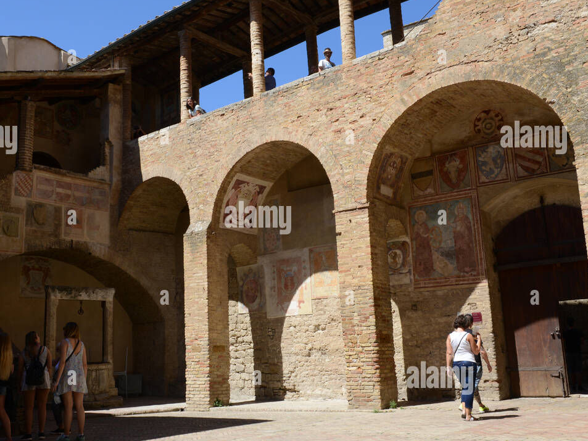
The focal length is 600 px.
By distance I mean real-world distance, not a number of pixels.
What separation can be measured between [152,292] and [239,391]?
3566 mm

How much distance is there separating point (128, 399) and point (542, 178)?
1102cm

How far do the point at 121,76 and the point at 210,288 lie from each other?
6.92 m

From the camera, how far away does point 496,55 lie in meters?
10.1

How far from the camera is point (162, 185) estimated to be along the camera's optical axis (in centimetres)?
1549

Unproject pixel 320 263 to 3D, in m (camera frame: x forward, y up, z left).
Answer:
(13.97, -1.00, -0.60)

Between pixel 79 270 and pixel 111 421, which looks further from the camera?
pixel 79 270

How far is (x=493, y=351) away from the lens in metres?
11.4

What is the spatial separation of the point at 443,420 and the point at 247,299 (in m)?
7.74

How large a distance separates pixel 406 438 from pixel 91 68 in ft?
48.2

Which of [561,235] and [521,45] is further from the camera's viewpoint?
[561,235]

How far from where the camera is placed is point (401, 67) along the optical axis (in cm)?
1108

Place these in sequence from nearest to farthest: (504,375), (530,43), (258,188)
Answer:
1. (530,43)
2. (504,375)
3. (258,188)

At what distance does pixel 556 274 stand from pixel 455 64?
4.54 meters

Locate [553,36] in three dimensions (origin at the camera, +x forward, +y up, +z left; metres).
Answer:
(9.66, 2.81, -3.96)

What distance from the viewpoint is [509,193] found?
12024 millimetres

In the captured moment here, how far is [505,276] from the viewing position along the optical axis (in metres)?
12.3

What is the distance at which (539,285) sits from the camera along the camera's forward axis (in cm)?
1197

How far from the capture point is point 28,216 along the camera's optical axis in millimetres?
13703

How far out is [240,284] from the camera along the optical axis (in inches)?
609

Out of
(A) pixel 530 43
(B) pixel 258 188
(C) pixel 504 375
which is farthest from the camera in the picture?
(B) pixel 258 188

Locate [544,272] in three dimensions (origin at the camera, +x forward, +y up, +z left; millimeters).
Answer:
(12007, -1015, -4847)

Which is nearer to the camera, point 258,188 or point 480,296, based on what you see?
point 480,296
